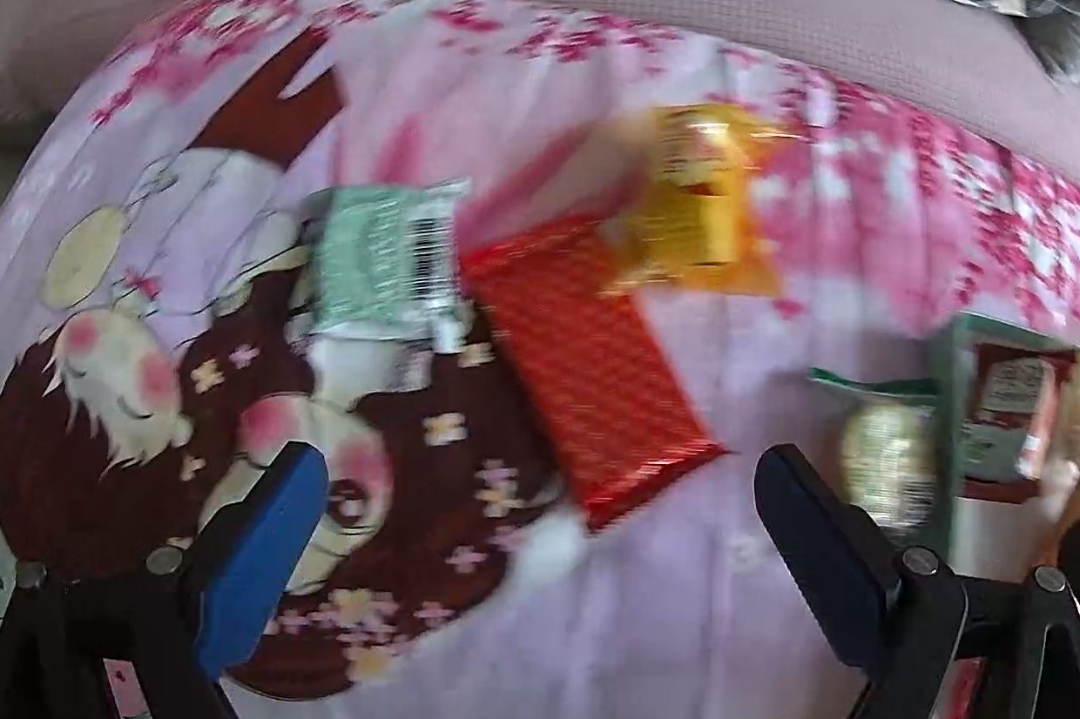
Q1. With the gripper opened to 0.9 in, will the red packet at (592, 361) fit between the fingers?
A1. No

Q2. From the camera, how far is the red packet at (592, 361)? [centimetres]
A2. 19.4 cm

